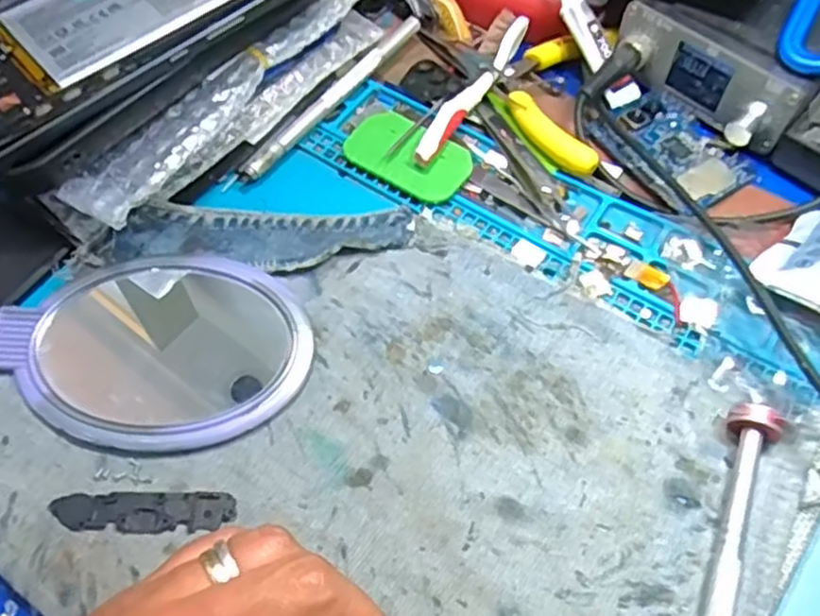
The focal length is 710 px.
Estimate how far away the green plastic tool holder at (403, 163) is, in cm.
32.0
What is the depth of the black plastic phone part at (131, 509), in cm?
24.5
